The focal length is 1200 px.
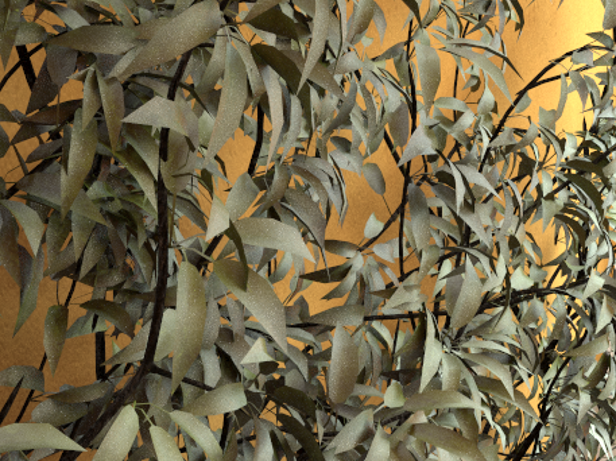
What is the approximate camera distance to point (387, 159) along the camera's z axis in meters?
1.97

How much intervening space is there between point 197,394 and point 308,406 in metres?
0.29

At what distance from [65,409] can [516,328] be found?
581 millimetres

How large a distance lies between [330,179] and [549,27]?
1.43 meters

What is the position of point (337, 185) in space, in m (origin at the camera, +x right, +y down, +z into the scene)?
(0.04, -0.06, 1.54)

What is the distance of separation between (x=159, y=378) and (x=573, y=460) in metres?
0.62

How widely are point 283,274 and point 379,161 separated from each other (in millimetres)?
545

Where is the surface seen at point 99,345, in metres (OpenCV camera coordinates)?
(-0.23, 0.13, 1.32)

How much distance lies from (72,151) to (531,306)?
688 mm

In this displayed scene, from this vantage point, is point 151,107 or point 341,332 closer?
point 151,107

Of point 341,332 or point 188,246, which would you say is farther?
point 188,246

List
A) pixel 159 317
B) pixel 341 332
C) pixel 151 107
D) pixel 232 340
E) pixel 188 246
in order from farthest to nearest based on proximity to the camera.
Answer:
pixel 188 246, pixel 232 340, pixel 341 332, pixel 159 317, pixel 151 107

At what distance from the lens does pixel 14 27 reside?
1.00 metres

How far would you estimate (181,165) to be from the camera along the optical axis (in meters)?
0.82

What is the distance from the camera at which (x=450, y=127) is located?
5.57 feet

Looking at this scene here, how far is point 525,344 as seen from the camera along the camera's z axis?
1408 millimetres

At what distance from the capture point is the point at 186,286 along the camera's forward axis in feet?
2.57

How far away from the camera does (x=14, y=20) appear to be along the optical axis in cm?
100

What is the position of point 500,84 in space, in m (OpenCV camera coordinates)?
(0.16, -0.12, 1.04)

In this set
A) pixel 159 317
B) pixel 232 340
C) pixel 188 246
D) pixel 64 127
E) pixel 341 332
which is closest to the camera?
pixel 159 317

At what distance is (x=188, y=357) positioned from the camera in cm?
77

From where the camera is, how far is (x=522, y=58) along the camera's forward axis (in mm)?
2342

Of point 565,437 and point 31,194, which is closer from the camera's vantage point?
point 31,194
